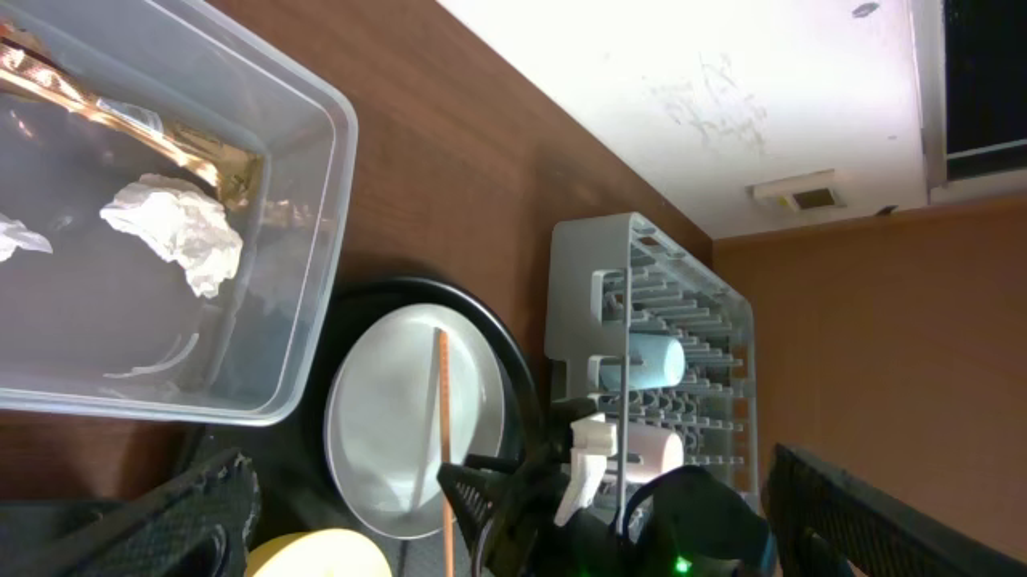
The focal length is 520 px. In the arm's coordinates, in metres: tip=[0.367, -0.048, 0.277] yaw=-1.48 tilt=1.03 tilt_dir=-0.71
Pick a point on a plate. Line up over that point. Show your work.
Plate: at (382, 399)
Where the gripper would land: (154, 420)
Gap right in the picture ≈ 0.186 m
Gap up in the picture ≈ 0.005 m
Picture right, in the arm's axes = (cos(yaw), sin(yaw)) = (cos(-1.48), sin(-1.48)) = (0.091, -0.996)
Picture up, in the arm's axes = (-sin(yaw), cos(yaw)) = (0.996, 0.091)
Move = gap right · picture right + gap up · picture up = 0.186 · (0.091, -0.996) + 0.005 · (0.996, 0.091) = (0.022, -0.185) m
New position = tip + move = (0.367, -0.048) + (0.022, -0.185) = (0.389, -0.233) m
Length of the move = √(0.022² + (-0.185)²) = 0.186 m
Already lined up (within 0.02 m)? 0.186 ≥ 0.02, so no
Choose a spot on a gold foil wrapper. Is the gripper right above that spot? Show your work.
Gold foil wrapper: at (230, 167)
Where the gripper would land: (154, 420)
Gap right in the picture ≈ 0.040 m
Gap up in the picture ≈ 0.147 m
Picture right, in the arm's axes = (cos(yaw), sin(yaw)) = (cos(-1.48), sin(-1.48)) = (0.091, -0.996)
Picture up, in the arm's axes = (-sin(yaw), cos(yaw)) = (0.996, 0.091)
Move = gap right · picture right + gap up · picture up = 0.040 · (0.091, -0.996) + 0.147 · (0.996, 0.091) = (0.150, -0.026) m
New position = tip + move = (0.367, -0.048) + (0.150, -0.026) = (0.517, -0.074) m
Length of the move = √(0.150² + (-0.026)²) = 0.152 m
Lined up (within 0.02 m)? 0.152 ≥ 0.02, so no
